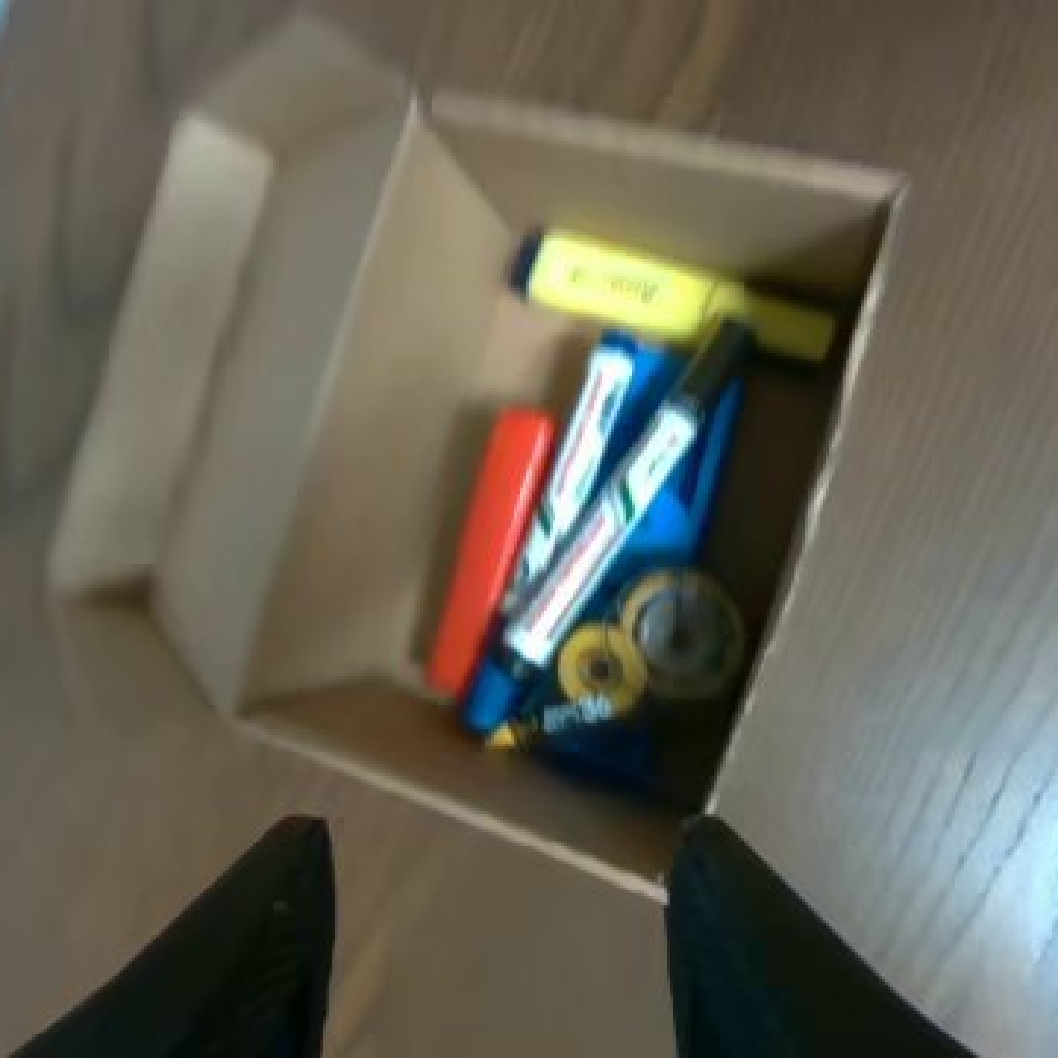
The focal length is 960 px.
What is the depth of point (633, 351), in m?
0.32
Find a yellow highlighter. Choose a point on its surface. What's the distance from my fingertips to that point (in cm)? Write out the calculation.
Where the fingertips would meet: at (483, 868), depth ≈ 9.5 cm
Yellow highlighter: at (586, 277), depth ≈ 34.4 cm
Ahead = object depth - fingertip depth = 34.4 - 9.5 = 24.9 cm
Right of the fingertips ≈ 3.5 cm
Down from the fingertips ≈ -12.5 cm
Straight-line distance = sqrt(ahead^2 + right^2 + down^2) = sqrt(24.9^2 + 3.5^2 + (-12.5)^2) = 28.1 cm
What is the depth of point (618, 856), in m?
0.25
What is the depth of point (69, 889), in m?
0.41
